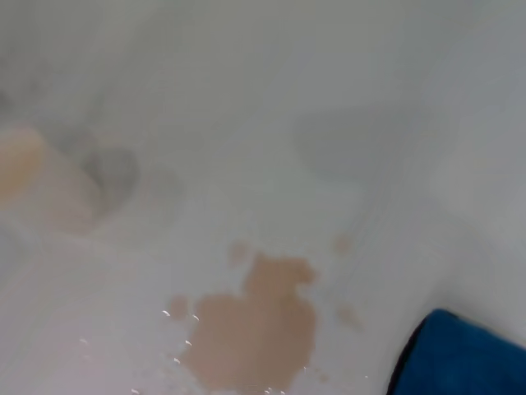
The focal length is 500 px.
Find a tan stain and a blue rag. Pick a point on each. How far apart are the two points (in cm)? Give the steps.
Tan stain: at (252, 339), depth ≈ 33.9 cm
Blue rag: at (452, 357), depth ≈ 29.8 cm
Difference in the image plane ≈ 12.0 cm
Depth difference = 33.9 - 29.8 = 4.1 cm
Distance = sqrt(difference in the image plane^2 + depth difference^2) = sqrt(12.0^2 + 4.1^2) = 12.7 cm
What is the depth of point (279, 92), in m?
0.386
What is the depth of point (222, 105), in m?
0.397
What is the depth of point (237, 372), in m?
0.336
